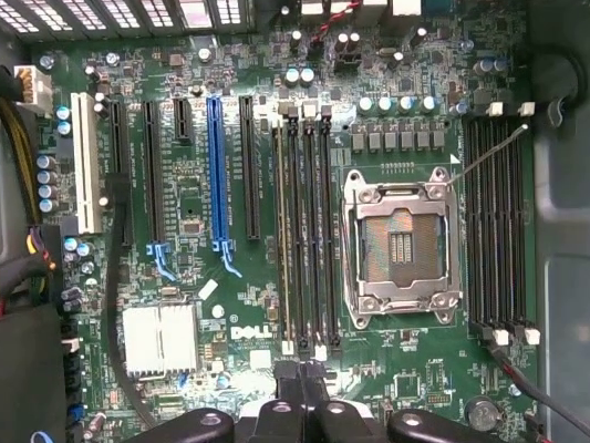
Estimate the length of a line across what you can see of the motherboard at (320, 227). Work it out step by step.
Actual size ≈ 30.5 cm
Edge pixels: (65, 237), (531, 219)
Size in pixels = √((531 - 65)² + (237 - 219)²) = 466 px
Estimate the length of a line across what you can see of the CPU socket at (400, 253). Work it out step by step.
Actual size ≈ 8.4 cm
Edge pixels: (397, 182), (404, 312)
Size in pixels = √((404 - 397)² + (312 - 182)²) = 130 px
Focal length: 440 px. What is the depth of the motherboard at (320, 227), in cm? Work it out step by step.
Depth = focal length × actual size / size in pixels = 440 × 30.5 / 466 = 28.8 cm
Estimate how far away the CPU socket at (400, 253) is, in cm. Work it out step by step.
Depth = focal length × actual size / size in pixels = 440 × 8.4 / 130 = 28.4 cm
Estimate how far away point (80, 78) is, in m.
0.278
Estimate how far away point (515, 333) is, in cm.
27.3
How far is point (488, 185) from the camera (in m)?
0.284
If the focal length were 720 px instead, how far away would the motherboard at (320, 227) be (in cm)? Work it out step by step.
Depth = focal length × actual size / size in pixels = 720 × 30.5 / 466 = 47.1 cm
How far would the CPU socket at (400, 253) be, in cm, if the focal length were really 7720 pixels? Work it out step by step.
Depth = focal length × actual size / size in pixels = 7720 × 8.4 / 130 = 498.8 cm
